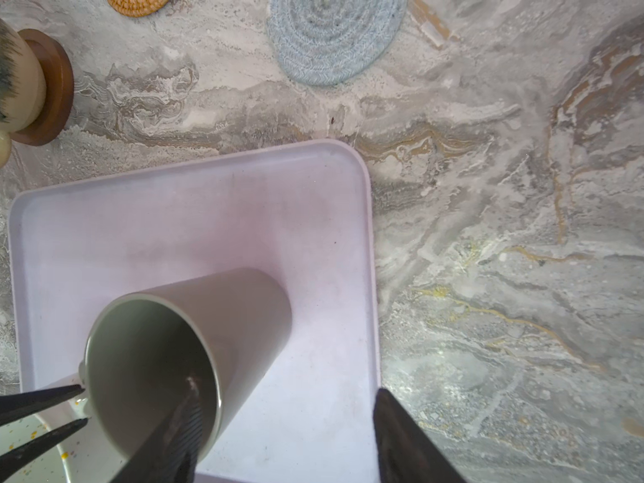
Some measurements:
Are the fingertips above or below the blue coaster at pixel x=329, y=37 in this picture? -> below
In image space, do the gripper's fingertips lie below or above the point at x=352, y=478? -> above
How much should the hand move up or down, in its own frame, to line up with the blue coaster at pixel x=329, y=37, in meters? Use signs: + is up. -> 0.124
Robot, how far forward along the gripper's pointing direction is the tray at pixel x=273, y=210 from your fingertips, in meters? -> 0.156
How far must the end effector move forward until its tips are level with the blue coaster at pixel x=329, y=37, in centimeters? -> 19.1
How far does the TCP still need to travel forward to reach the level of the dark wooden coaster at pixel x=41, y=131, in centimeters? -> 24.9
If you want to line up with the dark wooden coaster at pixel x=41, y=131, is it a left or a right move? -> left
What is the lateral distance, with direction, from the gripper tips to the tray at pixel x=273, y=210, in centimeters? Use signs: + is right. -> -1.0
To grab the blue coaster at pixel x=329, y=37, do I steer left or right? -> right
